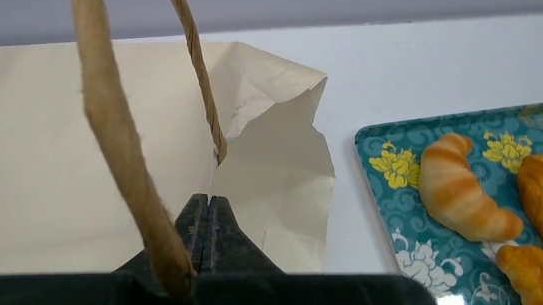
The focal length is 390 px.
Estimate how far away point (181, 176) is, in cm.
39.5
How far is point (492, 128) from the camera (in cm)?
44.3
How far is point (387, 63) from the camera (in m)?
0.488
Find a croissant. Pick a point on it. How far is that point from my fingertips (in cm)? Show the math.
Where the fingertips would meet: pixel (210, 202), depth ≈ 14.9 cm
Croissant: pixel (458, 189), depth ≈ 35.9 cm
Forward = object depth - fingertip depth = 35.9 - 14.9 = 21.0 cm
Right of the fingertips ≈ 22.1 cm
Down from the fingertips ≈ 1.1 cm
Straight-line distance = √(forward² + right² + down²) = √(21.0² + 22.1² + 1.1²) = 30.5 cm
